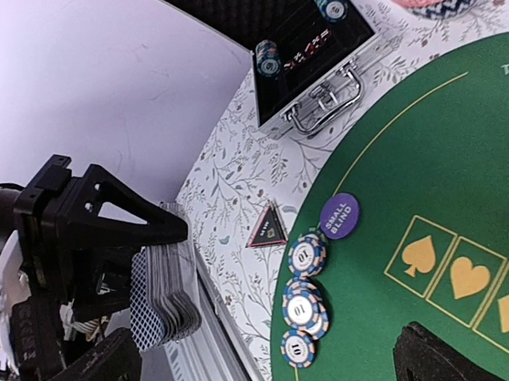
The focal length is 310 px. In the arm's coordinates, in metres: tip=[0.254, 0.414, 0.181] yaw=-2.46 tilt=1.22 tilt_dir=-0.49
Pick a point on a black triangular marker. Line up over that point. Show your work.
Black triangular marker: at (268, 232)
Where the gripper would land: (433, 342)
Gap right in the picture ~ -0.164 m
Gap up in the picture ~ 0.155 m
Picture right, in the arm's axes = (cos(yaw), sin(yaw)) = (cos(-2.46), sin(-2.46)) = (-0.777, -0.630)
Picture up, in the arm's axes = (-sin(yaw), cos(yaw)) = (0.630, -0.777)
Move = gap right * picture right + gap up * picture up = -0.164 * (-0.777, -0.630) + 0.155 * (0.630, -0.777) = (0.225, -0.017) m
New position = tip + move = (0.254, 0.414) + (0.225, -0.017) = (0.479, 0.397) m
Distance to move = sqrt(0.225**2 + (-0.017)**2) = 0.226 m
Lined up already (within 0.02 m)? 0.226 >= 0.02, so no
